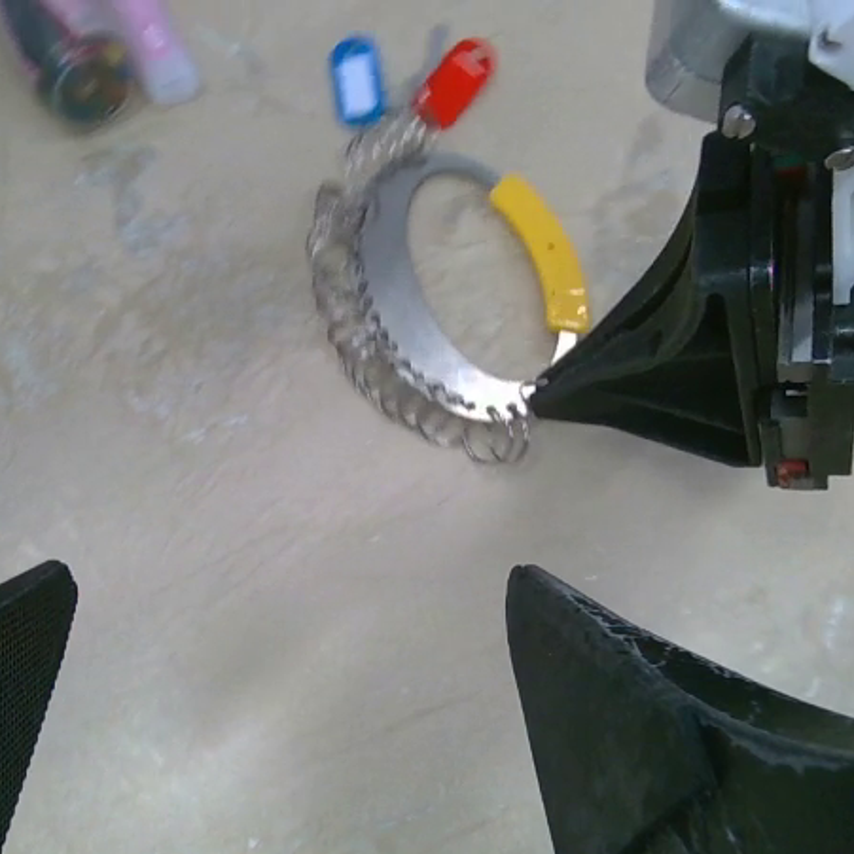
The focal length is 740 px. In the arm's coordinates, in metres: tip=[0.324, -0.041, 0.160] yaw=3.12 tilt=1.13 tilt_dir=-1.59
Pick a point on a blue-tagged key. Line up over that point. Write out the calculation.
Blue-tagged key: at (355, 67)
Spot straight below the gripper: (308, 633)
Offset right in the image ≈ 0.021 m
Offset up in the image ≈ 0.254 m
Image right, in the arm's axes = (cos(yaw), sin(yaw)) = (cos(3.12), sin(3.12)) = (-1.000, 0.022)
Image up, in the arm's axes = (-sin(yaw), cos(yaw)) = (-0.022, -1.000)
Move = offset right * image right + offset up * image up = 0.021 * (-1.000, 0.022) + 0.254 * (-0.022, -1.000) = (-0.027, -0.254) m
Target = tip + move = (0.324, -0.041) + (-0.027, -0.254) = (0.297, -0.295) m
Distance to move = sqrt((-0.027)^2 + (-0.254)^2) = 0.255 m
Lined up already (within 0.02 m)? 0.255 >= 0.02, so no
